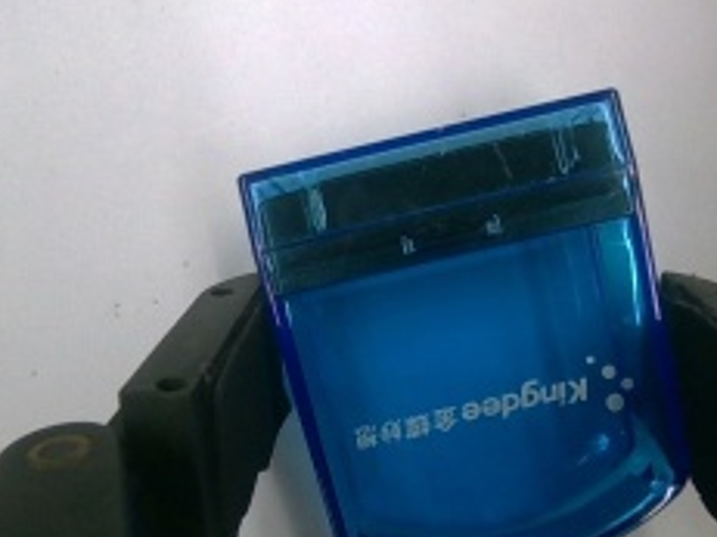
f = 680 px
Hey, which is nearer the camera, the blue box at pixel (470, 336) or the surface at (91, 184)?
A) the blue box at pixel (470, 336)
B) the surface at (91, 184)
A
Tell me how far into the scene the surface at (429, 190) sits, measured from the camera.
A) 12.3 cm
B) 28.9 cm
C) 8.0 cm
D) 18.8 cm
C
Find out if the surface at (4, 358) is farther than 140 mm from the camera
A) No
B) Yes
A
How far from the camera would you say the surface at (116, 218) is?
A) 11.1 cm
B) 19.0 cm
A
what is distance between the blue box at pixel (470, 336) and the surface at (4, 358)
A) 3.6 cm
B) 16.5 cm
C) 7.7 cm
C
